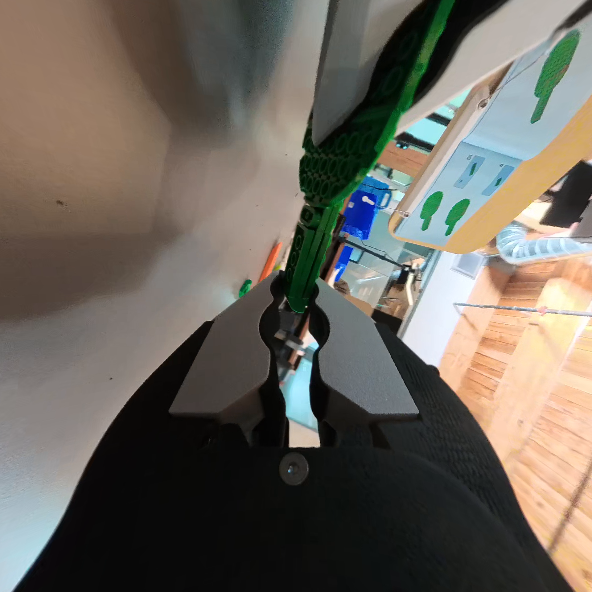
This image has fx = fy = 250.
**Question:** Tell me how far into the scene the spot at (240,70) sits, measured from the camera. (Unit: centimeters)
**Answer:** About 8.3 centimeters from the camera.

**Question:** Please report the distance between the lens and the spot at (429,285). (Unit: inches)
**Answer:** It's roughly 154.5 inches from the lens.

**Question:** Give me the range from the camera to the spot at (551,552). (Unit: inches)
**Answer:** Looks like 79.8 inches.

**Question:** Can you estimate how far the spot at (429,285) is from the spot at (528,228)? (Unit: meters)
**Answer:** Best guess: 1.329 meters.

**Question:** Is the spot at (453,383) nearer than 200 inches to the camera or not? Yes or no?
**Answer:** yes

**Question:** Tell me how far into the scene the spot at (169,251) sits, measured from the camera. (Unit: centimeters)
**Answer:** 8.9 centimeters.

